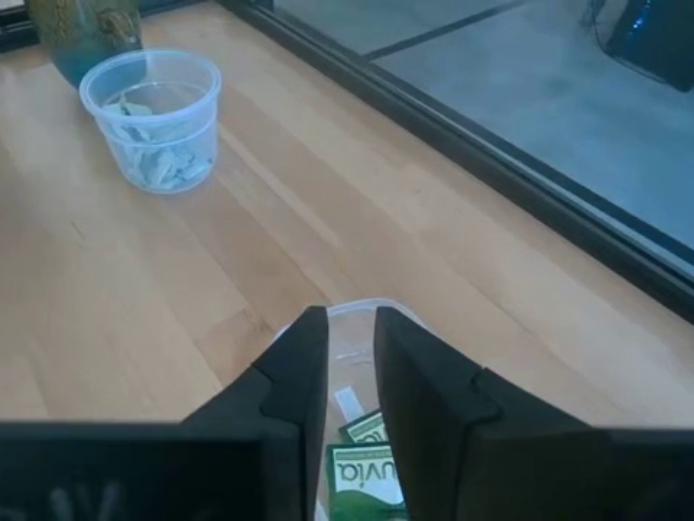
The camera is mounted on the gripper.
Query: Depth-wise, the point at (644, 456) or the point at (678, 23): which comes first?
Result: point at (644, 456)
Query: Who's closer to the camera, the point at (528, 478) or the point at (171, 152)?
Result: point at (528, 478)
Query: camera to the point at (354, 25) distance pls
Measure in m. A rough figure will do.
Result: 2.58
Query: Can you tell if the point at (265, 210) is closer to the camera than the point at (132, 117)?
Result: no
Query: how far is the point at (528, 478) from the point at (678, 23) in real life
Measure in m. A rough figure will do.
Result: 3.26
